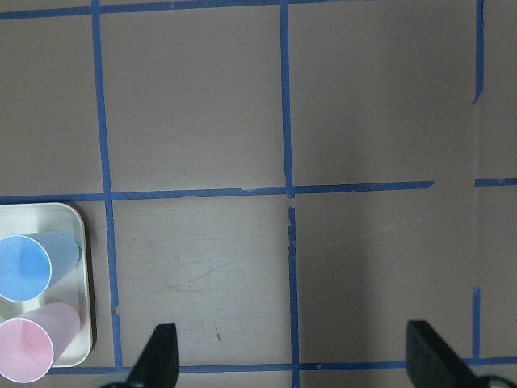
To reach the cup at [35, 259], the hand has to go left.
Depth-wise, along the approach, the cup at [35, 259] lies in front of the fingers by thirty-one centimetres.
